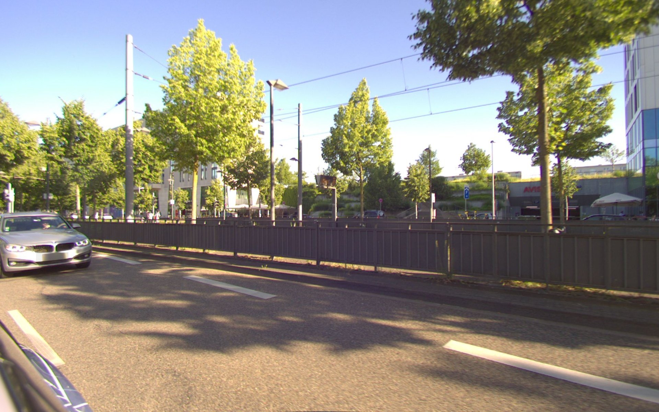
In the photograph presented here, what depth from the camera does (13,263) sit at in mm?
8538

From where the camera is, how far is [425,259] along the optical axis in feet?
20.2

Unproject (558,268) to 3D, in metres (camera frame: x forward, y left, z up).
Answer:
(4.92, -3.37, -0.89)

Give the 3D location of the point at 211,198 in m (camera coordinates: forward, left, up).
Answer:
(47.27, 15.53, 0.88)

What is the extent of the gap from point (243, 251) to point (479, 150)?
5338 centimetres

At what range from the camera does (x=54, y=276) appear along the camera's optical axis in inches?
327

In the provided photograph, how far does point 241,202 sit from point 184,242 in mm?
66064

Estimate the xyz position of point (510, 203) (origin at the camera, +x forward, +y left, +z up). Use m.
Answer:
(49.88, -27.09, 0.20)

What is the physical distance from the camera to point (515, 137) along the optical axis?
1594 centimetres

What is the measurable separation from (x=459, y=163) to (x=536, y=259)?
54870mm

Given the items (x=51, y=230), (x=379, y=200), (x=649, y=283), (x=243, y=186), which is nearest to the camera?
(x=649, y=283)

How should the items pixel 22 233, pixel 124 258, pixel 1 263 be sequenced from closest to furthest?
pixel 1 263, pixel 22 233, pixel 124 258

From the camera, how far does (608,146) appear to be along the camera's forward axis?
13.3 m

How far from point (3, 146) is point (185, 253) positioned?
29688 millimetres

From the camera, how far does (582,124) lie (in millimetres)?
13687

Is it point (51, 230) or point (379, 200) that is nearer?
point (51, 230)

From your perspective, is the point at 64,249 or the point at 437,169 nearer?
the point at 64,249

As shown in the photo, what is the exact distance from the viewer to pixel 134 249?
478 inches

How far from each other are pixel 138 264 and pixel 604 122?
17.7 m

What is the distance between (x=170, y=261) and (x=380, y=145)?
48.3 ft

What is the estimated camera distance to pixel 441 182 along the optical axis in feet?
163

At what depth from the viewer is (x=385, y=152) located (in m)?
20.4

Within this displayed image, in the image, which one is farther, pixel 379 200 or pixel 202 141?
pixel 379 200
